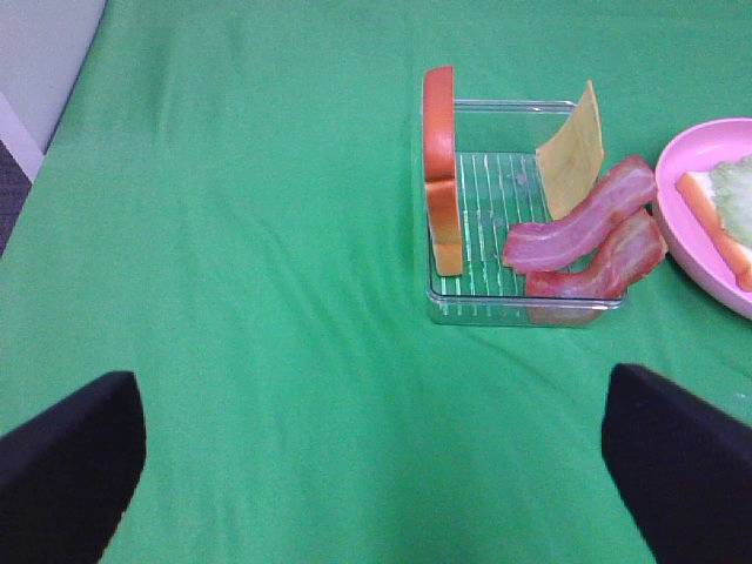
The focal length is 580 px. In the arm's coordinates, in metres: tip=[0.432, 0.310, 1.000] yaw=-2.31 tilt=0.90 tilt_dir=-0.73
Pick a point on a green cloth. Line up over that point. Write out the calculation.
Green cloth: pixel (217, 237)
Going straight down, the gripper lands at: (366, 538)
Offset right in the image ≈ -0.122 m
Offset up in the image ≈ 0.218 m
Image right, in the arm's axes = (cos(yaw), sin(yaw)) = (cos(-2.31), sin(-2.31)) = (-0.674, -0.739)
Image up, in the arm's axes = (-sin(yaw), cos(yaw)) = (0.739, -0.674)
Move = offset right × image right + offset up × image up = -0.122 × (-0.674, -0.739) + 0.218 × (0.739, -0.674) = (0.243, -0.057) m
New position = tip + move = (0.432, 0.310) + (0.243, -0.057) = (0.675, 0.253) m
Distance to move = √(0.243² + (-0.057)²) = 0.250 m
Already lined up (within 0.02 m)? 0.250 ≥ 0.02, so no
